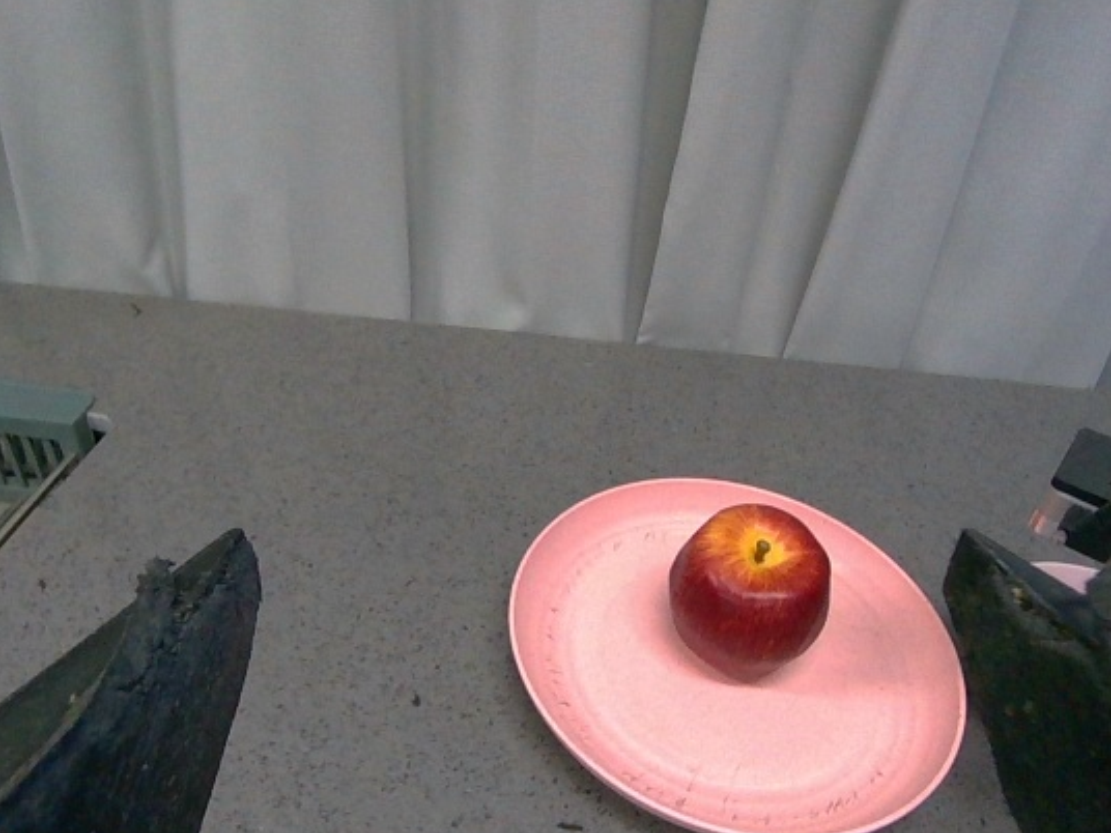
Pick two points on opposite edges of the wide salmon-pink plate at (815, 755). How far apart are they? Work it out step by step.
Actual size ≈ 22.2 cm
Opposite edges: (525, 556), (947, 768)
Size in the image = √((947 - 525)² + (768 - 556)²) = 472 px
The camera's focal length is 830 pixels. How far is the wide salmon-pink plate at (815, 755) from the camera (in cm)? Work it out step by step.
Depth = focal length × actual size / size in the image = 830 × 22.2 / 472 = 39.0 cm
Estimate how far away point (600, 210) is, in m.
0.662
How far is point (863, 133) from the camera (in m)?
0.594
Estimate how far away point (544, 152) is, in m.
0.644
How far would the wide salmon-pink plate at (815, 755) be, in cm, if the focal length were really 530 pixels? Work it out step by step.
Depth = focal length × actual size / size in the image = 530 × 22.2 / 472 = 24.9 cm
